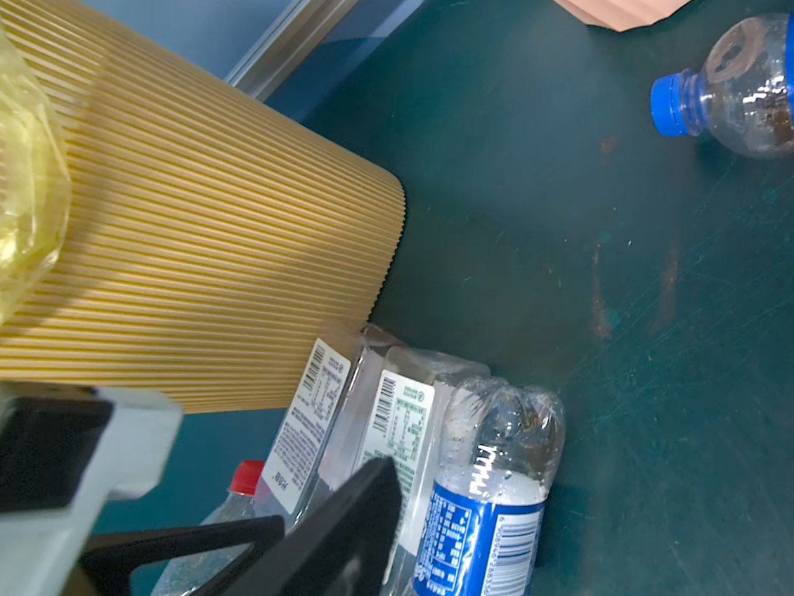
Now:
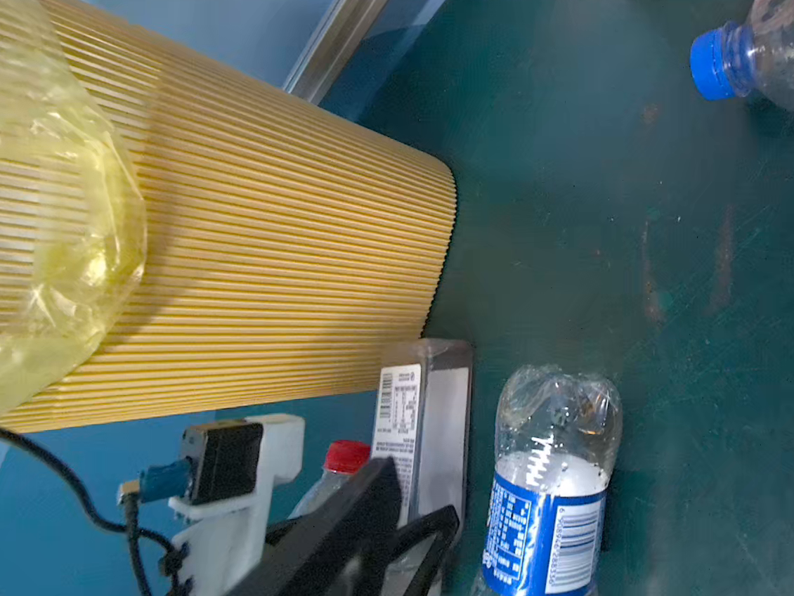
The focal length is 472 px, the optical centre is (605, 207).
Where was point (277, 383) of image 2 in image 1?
[190, 392]
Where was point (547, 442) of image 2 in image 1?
[492, 450]
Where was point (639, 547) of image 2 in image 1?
[573, 561]
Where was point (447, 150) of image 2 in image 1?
[399, 163]
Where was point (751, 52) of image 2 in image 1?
[704, 97]
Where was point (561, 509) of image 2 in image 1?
[501, 518]
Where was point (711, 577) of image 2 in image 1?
[642, 585]
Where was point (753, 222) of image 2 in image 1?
[697, 249]
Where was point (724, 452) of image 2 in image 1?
[660, 463]
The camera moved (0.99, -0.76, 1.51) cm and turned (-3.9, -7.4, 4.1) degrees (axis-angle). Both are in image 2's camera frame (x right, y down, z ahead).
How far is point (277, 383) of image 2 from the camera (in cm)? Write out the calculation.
Same point in image 1: (190, 392)
Lens distortion: small, but non-square pixels can throw off triangulation
Depth by eye ≈ 32.8 cm
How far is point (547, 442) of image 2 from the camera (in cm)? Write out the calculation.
Same point in image 1: (492, 450)
Lens distortion: small, but non-square pixels can throw off triangulation
Depth by eye ≈ 22.0 cm
